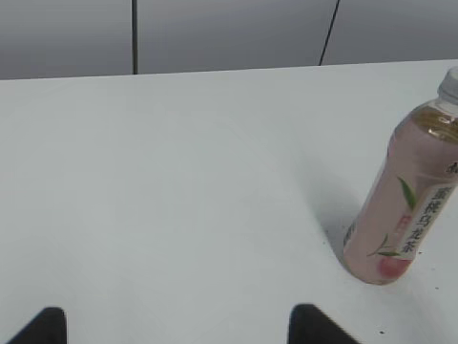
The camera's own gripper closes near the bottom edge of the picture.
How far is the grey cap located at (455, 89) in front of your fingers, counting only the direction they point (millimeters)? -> 251 millimeters
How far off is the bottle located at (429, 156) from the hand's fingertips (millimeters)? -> 320 millimeters
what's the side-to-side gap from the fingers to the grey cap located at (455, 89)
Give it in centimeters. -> right: 20 centimeters
